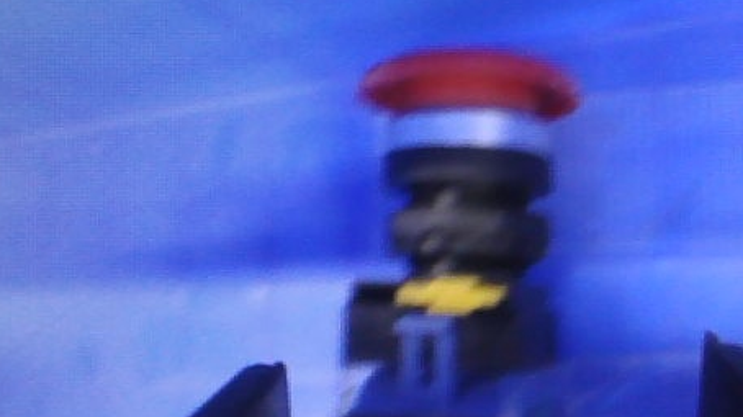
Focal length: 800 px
the red button end-to-end length (centimetres) = 4
the red button z-depth (centimetres) = 13
